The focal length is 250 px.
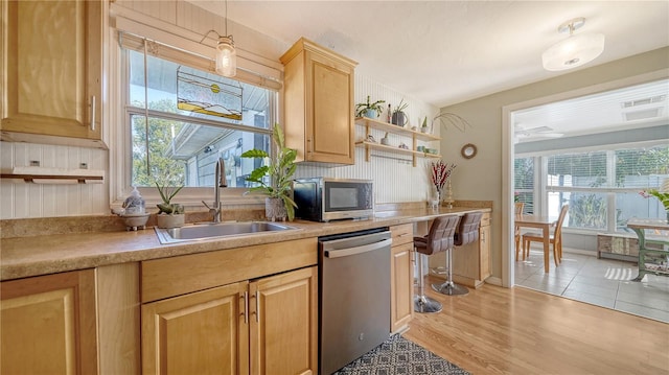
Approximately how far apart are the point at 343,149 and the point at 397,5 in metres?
1.08

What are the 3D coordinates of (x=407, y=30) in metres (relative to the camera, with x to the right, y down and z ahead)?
(0.58, -1.26, 2.01)

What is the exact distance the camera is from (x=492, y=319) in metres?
2.27

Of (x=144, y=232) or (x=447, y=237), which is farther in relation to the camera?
(x=447, y=237)

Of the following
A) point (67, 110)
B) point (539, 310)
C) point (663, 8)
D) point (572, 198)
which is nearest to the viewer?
point (67, 110)

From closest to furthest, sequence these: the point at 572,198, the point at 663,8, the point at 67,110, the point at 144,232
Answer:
the point at 67,110, the point at 144,232, the point at 663,8, the point at 572,198

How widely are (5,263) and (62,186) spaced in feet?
2.46

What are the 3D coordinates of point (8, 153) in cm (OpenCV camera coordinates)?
(-154, -16, 118)

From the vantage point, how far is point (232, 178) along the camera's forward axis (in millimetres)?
1968

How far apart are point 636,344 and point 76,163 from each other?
390 cm

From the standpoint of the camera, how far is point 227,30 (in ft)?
6.09

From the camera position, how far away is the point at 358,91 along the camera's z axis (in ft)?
9.02

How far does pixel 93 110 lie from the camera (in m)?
1.13

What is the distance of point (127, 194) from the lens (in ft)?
4.89

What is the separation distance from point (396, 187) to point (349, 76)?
1519 millimetres

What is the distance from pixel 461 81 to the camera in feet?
9.66

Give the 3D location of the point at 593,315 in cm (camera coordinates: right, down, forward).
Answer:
(238, 118, 230)

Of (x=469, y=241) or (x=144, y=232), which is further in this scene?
(x=469, y=241)

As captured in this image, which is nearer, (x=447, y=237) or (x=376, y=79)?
(x=447, y=237)

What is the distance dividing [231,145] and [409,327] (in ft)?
6.94

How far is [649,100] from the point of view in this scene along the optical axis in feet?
10.3

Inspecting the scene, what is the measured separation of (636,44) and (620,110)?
2049mm

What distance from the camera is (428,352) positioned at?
181 centimetres
